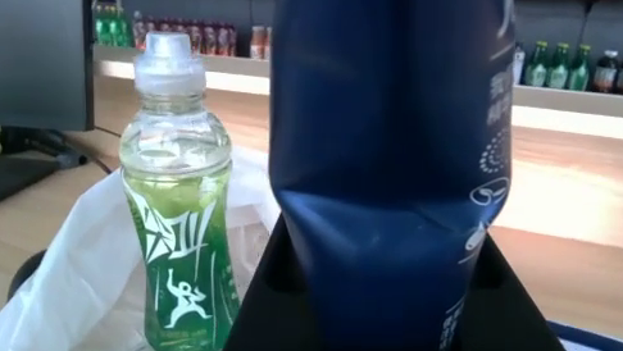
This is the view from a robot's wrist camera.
Roughly how much farther back than the tube at (387, 141) is the surface at (219, 203) in cm? Round it. Answer in JSON.
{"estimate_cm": 22}
How far away from the viewer does the surface at (37, 37) sit in cm? Round it. Answer in JSON.
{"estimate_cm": 49}
In terms of depth, which comes first from the camera: the surface at (277, 301) or the surface at (614, 226)? Answer in JSON.
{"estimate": "surface at (277, 301)"}
